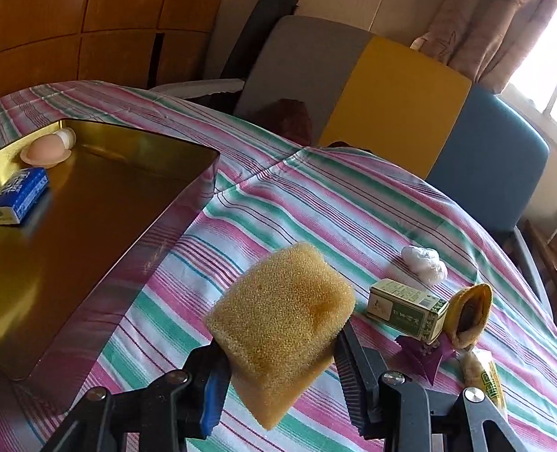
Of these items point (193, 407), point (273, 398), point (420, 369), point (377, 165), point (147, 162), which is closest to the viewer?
point (193, 407)

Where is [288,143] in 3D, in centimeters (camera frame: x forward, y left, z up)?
(48.6, -1.7, 14.9)

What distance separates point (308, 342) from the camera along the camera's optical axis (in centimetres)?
8.9

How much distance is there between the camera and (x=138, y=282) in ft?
0.59

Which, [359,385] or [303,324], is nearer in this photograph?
[359,385]

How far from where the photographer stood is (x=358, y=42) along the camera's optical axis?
790 millimetres

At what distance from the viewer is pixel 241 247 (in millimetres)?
262

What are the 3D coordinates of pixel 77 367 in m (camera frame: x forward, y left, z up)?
(0.114, 0.118, -0.078)

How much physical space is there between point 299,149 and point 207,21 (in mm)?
1245

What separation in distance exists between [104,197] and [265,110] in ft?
2.71

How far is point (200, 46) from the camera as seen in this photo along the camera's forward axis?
1.23 meters

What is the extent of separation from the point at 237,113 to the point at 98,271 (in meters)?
0.98

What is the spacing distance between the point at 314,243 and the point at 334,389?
160mm

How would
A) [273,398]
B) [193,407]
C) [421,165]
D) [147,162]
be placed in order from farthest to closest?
[421,165] > [147,162] > [273,398] > [193,407]

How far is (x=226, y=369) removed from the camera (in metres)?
0.09

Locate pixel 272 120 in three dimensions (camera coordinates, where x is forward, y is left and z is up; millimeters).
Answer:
(892, 22, 357)

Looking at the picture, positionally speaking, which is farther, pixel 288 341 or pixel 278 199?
pixel 278 199

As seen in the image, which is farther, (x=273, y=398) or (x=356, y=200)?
(x=356, y=200)

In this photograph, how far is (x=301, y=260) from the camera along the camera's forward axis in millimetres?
106

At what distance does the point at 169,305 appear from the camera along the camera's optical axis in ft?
0.62

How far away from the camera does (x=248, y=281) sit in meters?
0.10

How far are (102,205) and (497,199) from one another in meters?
1.01

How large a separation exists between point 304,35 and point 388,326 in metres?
1.03
